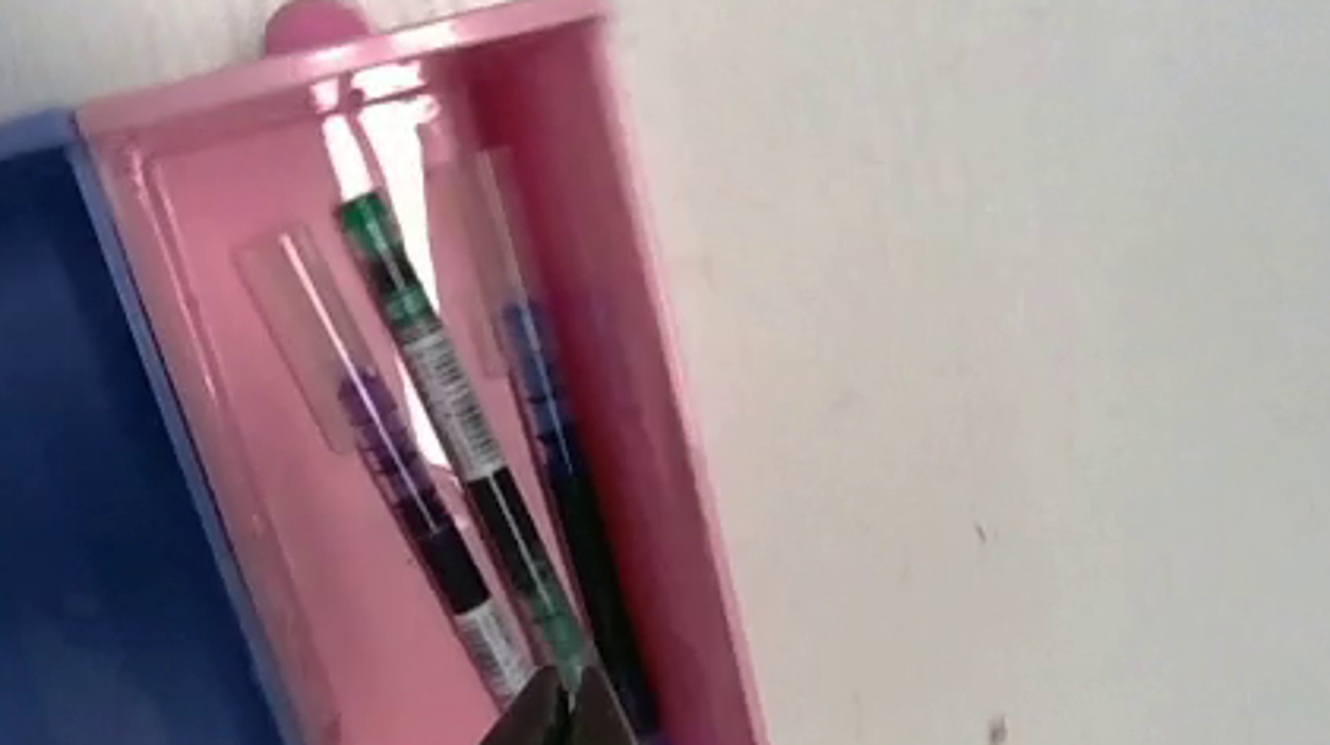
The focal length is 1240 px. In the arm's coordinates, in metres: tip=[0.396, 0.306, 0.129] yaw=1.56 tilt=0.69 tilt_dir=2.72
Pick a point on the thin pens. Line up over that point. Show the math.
Thin pens: at (456, 411)
Spot straight below the gripper: (414, 499)
Offset right in the picture ≈ 0.008 m
Offset up in the picture ≈ 0.018 m
Picture right, in the arm's axes = (cos(yaw), sin(yaw)) = (cos(1.56), sin(1.56)) = (0.011, 1.000)
Picture up, in the arm's axes = (-sin(yaw), cos(yaw)) = (-1.000, 0.011)
Move = offset right × picture right + offset up × picture up = 0.008 × (0.011, 1.000) + 0.018 × (-1.000, 0.011) = (-0.018, 0.008) m
Target = tip + move = (0.396, 0.306) + (-0.018, 0.008) = (0.378, 0.314) m
Length of the move = √((-0.018)² + 0.008²) = 0.01970 m
Already lined up (within 0.02 m)? 0.01970 < 0.02, so yes
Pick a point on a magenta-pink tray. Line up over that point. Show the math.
Magenta-pink tray: at (311, 566)
Spot straight below the gripper: (414, 499)
Offset right in the picture ≈ -0.022 m
Offset up in the picture ≈ -0.013 m
Picture right, in the arm's axes = (cos(yaw), sin(yaw)) = (cos(1.56), sin(1.56)) = (0.011, 1.000)
Picture up, in the arm's axes = (-sin(yaw), cos(yaw)) = (-1.000, 0.011)
Move = offset right × picture right + offset up × picture up = -0.022 × (0.011, 1.000) + (-0.013) × (-1.000, 0.011) = (0.013, -0.022) m
Target = tip + move = (0.396, 0.306) + (0.013, -0.022) = (0.409, 0.284) m
Length of the move = √(0.013² + (-0.022)²) = 0.026 m
Already lined up (within 0.02 m)? 0.026 ≥ 0.02, so no
